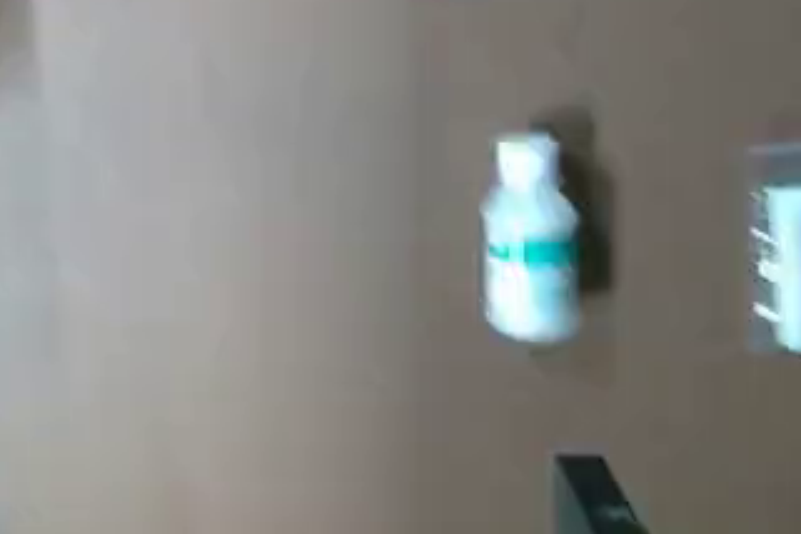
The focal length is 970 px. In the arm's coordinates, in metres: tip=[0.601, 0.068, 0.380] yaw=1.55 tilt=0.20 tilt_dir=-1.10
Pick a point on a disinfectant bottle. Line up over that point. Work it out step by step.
Disinfectant bottle: at (532, 223)
Spot straight below the gripper: (440, 83)
Offset right in the image ≈ 0.050 m
Offset up in the image ≈ -0.064 m
Image right, in the arm's axes = (cos(yaw), sin(yaw)) = (cos(1.55), sin(1.55)) = (0.021, 1.000)
Image up, in the arm's axes = (-sin(yaw), cos(yaw)) = (-1.000, 0.021)
Move = offset right × image right + offset up × image up = 0.050 × (0.021, 1.000) + (-0.064) × (-1.000, 0.021) = (0.065, 0.049) m
Goal = tip + move = (0.601, 0.068) + (0.065, 0.049) = (0.666, 0.117) m
Distance to move = √(0.065² + 0.049²) = 0.081 m
Lined up to begin with (within 0.02 m)? 0.081 ≥ 0.02, so no
